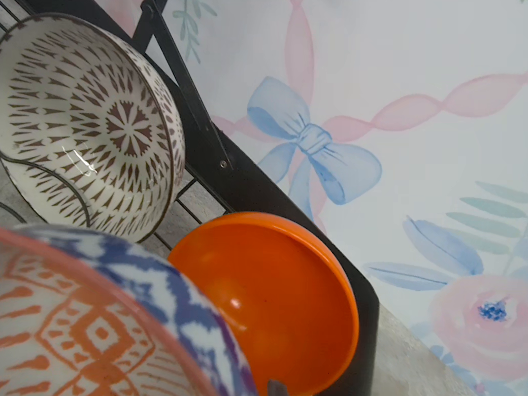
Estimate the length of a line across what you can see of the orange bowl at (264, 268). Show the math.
Physical size ≈ 10.8 cm
Edges: (222, 216), (334, 381)
Apparent size = sqrt((334 - 222)^2 + (381 - 216)^2) = 199 px
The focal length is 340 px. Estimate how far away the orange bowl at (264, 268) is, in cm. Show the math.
Distance from the camera = focal length * physical size / apparent size = 340 * 10.8 / 199 = 18.5 cm
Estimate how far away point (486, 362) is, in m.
0.39
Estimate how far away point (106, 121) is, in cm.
20.8
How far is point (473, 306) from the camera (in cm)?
36.0
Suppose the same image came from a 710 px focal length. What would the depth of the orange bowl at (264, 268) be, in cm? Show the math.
Distance from the camera = focal length * physical size / apparent size = 710 * 10.8 / 199 = 38.5 cm
